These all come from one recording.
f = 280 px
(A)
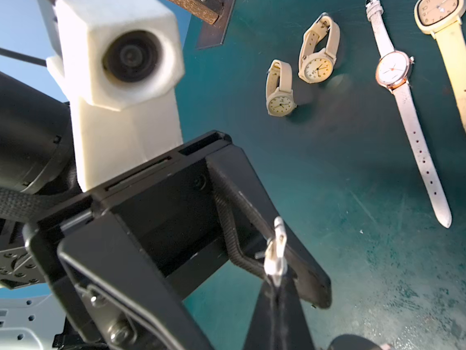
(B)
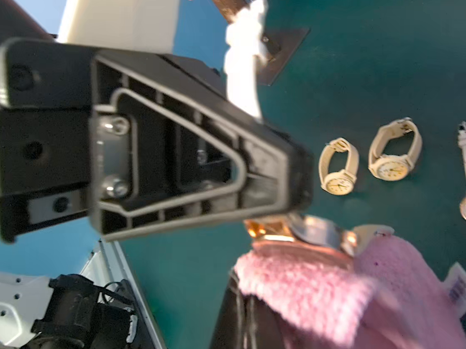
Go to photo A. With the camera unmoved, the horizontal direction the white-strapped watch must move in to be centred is left.
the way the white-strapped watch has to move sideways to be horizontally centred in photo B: left.
